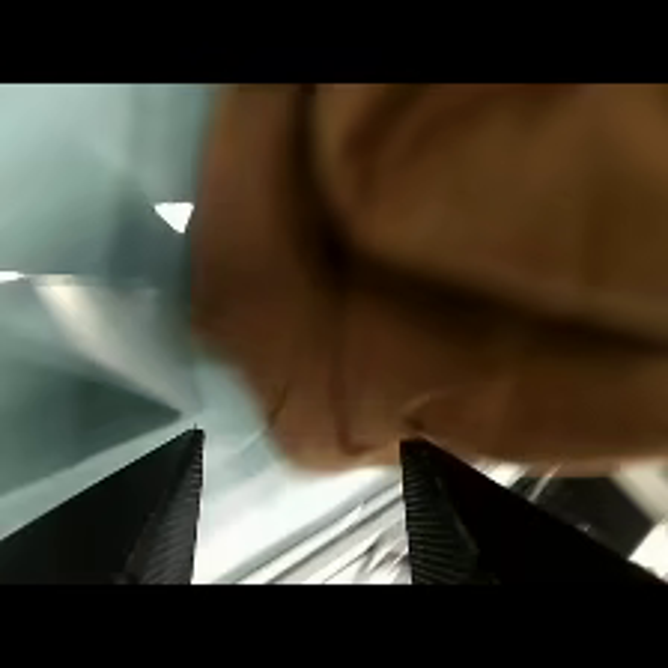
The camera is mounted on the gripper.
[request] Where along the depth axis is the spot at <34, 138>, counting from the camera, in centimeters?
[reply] 10.3 cm.
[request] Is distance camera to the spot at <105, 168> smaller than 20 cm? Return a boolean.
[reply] True
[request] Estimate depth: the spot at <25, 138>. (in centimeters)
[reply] 10.3 cm.
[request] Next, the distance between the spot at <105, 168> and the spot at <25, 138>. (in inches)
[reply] 0.5 in.
